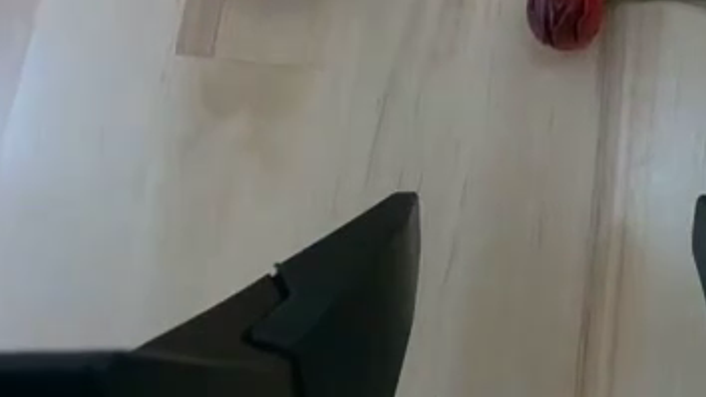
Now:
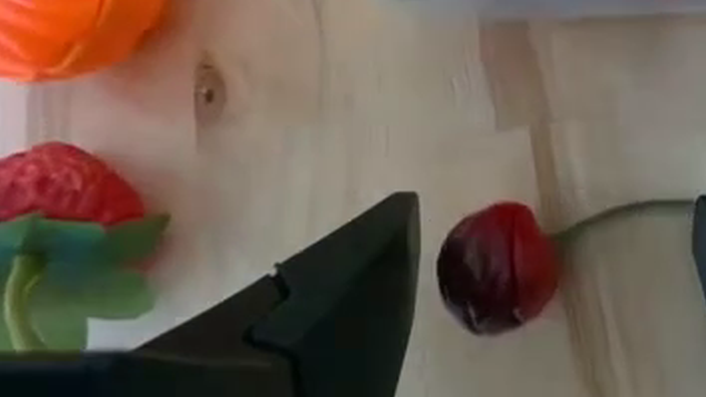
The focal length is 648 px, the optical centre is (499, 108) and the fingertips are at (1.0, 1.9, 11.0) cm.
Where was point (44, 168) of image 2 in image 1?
out of view
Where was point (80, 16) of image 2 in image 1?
out of view
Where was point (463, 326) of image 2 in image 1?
[536, 38]
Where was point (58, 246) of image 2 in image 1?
out of view
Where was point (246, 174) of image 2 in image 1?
out of view
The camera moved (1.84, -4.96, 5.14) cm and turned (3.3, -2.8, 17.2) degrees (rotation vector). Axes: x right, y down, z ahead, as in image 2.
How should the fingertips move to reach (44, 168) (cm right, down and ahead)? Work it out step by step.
Match in image 1: out of view, so can't triangulate
Depth by eye ~ 11.6 cm
Right of the camera ~ -8.3 cm
Down from the camera ~ 1.1 cm
From the fingertips = (right, down, depth) - fingertips = (-8.3, 1.1, 11.6) - (1.0, 1.9, 11.0) = (-9.3, -0.8, 0.6) cm
Would closing now pinch that exact spot? no
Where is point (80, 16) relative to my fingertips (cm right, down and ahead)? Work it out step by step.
Match in image 1: out of view, so can't triangulate
Depth by eye ~ 12.0 cm
Right of the camera = (x - centre x) * depth / focal length = (80 - 499) * 12.0 / 648 = -7.8 cm
Down from the camera = (y - centre y) * depth / focal length = (16 - 108) * 12.0 / 648 = -1.7 cm
From the fingertips = (right, down, depth) - fingertips = (-7.8, -1.7, 12.0) - (1.0, 1.9, 11.0) = (-8.8, -3.6, 1.0) cm
Would closing now pinch that exact spot? no
